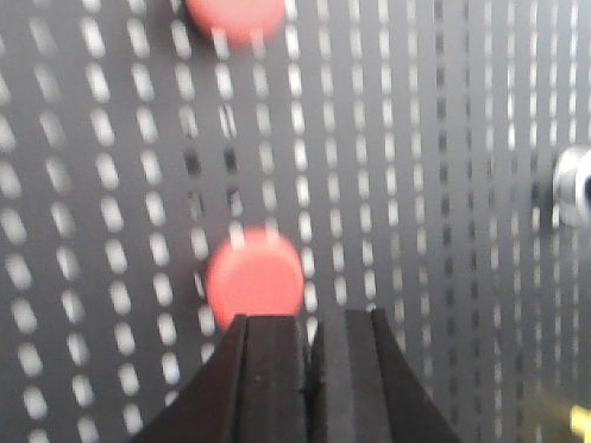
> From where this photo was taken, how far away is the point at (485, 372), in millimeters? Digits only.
321
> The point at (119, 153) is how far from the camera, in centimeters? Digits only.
21.7
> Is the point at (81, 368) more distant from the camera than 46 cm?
no
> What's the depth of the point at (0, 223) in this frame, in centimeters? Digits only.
20.2
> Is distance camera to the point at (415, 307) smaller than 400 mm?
yes
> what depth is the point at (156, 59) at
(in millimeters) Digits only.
219
